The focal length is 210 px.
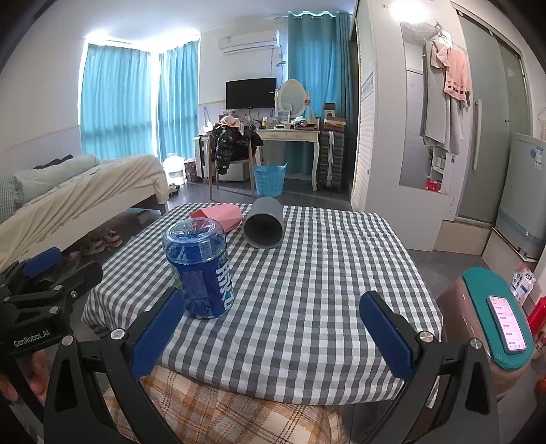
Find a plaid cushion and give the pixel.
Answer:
(221, 417)

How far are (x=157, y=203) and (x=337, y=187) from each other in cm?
192.8

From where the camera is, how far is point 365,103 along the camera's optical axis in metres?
1.366

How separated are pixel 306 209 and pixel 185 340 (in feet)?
1.385

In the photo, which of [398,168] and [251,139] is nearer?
[398,168]

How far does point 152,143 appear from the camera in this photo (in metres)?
3.093

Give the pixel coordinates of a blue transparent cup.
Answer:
(199,270)

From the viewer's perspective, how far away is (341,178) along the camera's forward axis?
228.5 centimetres

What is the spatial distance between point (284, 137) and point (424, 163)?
159.5 centimetres

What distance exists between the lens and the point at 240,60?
223.7cm

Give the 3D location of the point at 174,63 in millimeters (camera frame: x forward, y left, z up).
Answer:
(2477, 1701, 2874)

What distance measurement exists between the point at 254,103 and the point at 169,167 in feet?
4.826

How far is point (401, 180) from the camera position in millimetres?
1104

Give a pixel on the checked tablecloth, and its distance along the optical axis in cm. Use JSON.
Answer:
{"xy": [324, 273], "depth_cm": 31.8}

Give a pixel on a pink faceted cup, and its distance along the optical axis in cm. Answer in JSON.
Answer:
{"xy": [220, 213], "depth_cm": 39.2}

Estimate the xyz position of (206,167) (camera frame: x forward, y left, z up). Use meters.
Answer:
(2.726, 0.929, 0.860)

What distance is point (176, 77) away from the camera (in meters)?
2.613

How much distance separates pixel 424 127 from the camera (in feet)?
2.910

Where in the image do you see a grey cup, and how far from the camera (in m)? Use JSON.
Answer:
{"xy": [264, 222], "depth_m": 0.433}

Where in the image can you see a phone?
(505, 321)

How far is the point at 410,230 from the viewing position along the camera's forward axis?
1.215 m

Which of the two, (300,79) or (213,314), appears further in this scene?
(300,79)

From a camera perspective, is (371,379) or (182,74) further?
(182,74)
